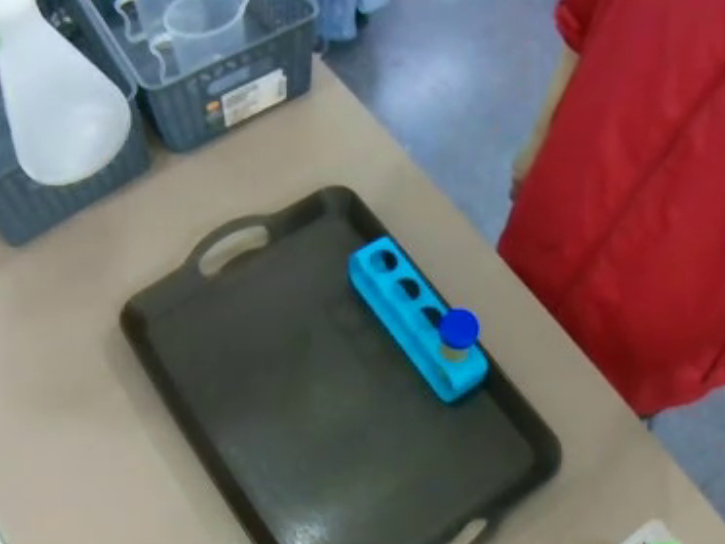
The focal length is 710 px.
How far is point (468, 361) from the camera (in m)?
0.648
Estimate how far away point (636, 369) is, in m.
0.750
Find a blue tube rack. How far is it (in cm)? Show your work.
Position in the image: (408, 307)
Endpoints: (362, 248), (471, 388)
Size in pixels = sqrt((471 - 362)**2 + (388 - 248)**2) = 177 px
Actual size ~ 17.3 cm
Depth = focal length * actual size / size in pixels = 710 * 17.3 / 177 = 69.4 cm
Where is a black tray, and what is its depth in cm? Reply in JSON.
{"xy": [365, 486], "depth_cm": 65.1}
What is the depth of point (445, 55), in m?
2.140
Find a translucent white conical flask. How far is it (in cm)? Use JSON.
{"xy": [67, 108], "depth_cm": 36.7}
